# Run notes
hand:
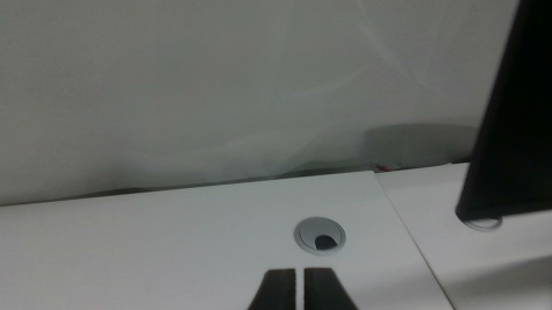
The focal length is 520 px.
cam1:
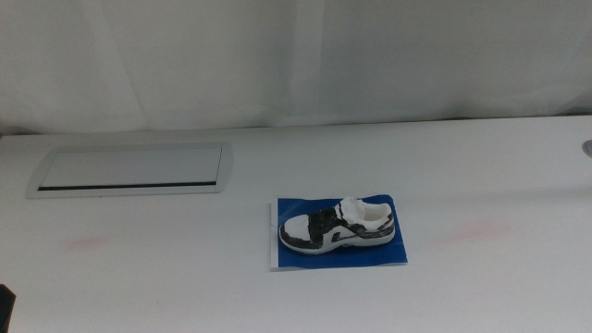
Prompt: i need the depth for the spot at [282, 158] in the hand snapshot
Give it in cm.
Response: 65.7 cm

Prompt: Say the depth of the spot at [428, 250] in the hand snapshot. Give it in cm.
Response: 54.9 cm

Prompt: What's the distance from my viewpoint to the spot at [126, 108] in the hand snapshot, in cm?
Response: 54.7 cm

